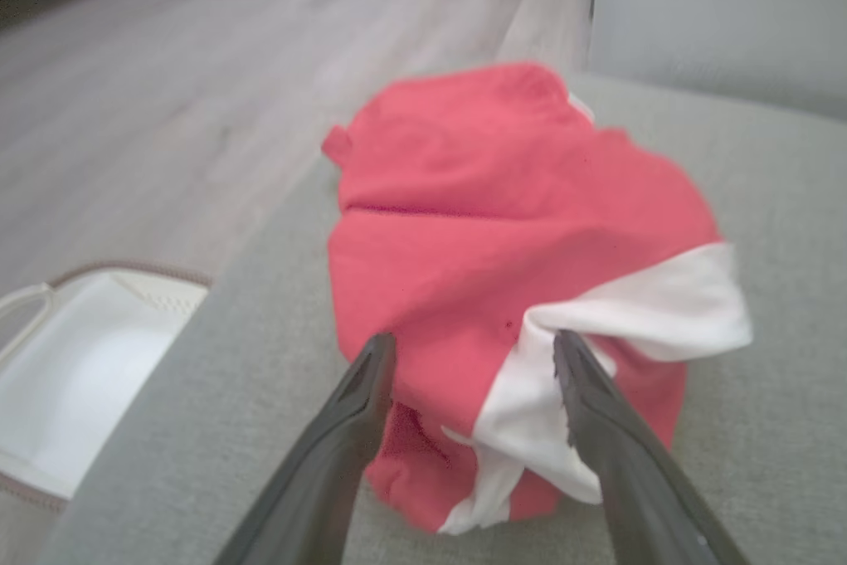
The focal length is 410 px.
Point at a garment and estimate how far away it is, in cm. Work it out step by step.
Location: (505, 266)
Edge pixels: (336, 327), (728, 243)
Size in pixels = sqrt((728 - 336)^2 + (327 - 243)^2) = 401 px
Real size: about 11.8 cm
Distance from the camera = focal length * real size / size in pixels = 410 * 11.8 / 401 = 12.1 cm
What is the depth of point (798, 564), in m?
0.124
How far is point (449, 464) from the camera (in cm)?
12.2
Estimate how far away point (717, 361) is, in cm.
16.1
